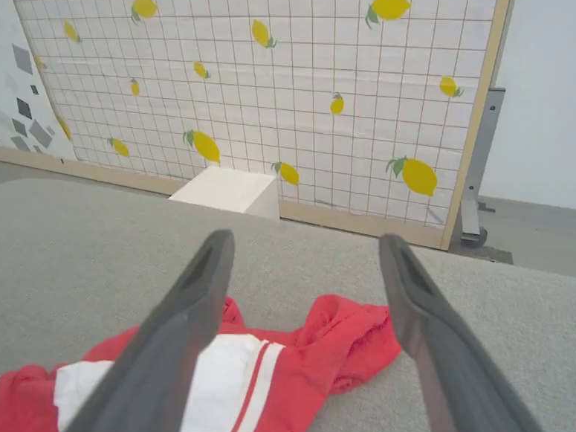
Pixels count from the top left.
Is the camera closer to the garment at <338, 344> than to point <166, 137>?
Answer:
yes
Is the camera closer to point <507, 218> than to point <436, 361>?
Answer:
no
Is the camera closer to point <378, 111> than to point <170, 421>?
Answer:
no
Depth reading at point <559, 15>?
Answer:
0.739 metres
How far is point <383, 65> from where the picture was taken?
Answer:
0.761 metres
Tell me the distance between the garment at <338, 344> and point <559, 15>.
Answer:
0.899 metres
